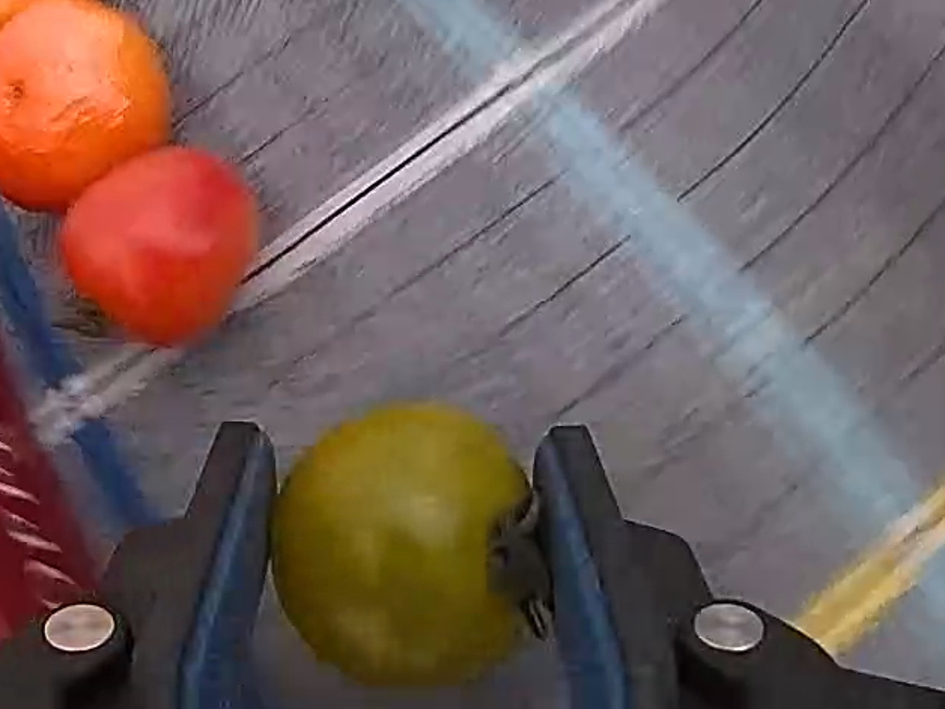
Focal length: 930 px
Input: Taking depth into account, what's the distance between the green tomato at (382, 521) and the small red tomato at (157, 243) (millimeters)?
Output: 60mm
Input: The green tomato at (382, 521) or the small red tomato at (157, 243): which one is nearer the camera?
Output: The green tomato
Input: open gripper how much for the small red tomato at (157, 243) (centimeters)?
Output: 2.9cm
